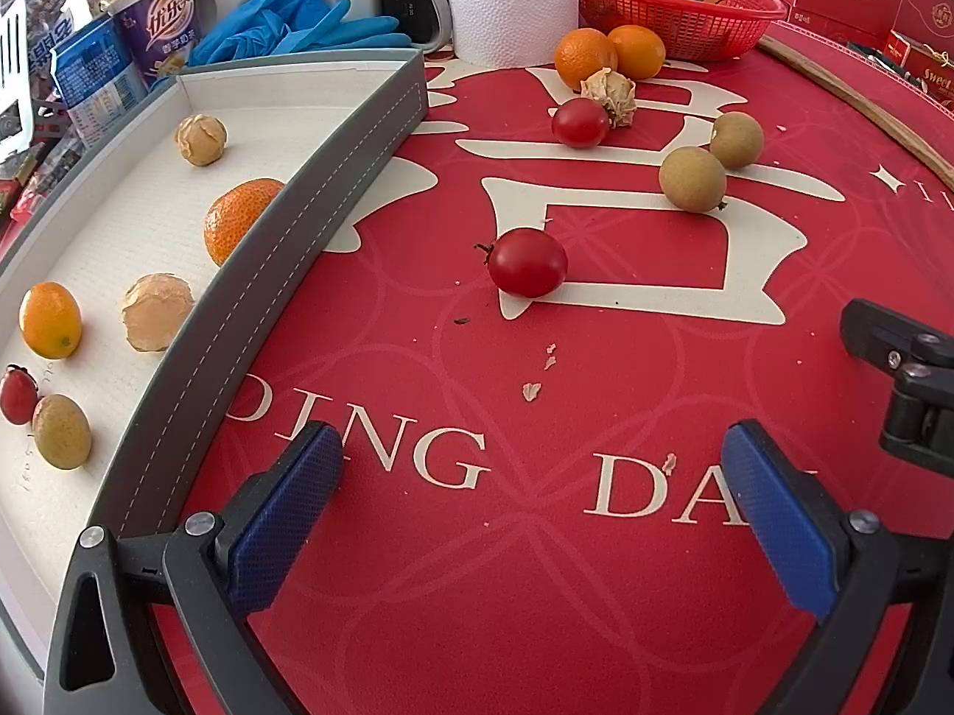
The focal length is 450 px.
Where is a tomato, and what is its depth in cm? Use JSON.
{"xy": [527, 261], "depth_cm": 13.0}
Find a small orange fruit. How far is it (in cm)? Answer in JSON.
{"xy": [233, 215], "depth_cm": 12.4}
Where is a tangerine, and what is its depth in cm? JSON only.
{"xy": [638, 48], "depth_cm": 21.6}
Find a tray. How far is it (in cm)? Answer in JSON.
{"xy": [319, 121], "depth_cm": 21.0}
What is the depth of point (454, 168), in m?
0.184
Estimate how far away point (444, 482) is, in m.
0.106
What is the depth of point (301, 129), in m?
0.207
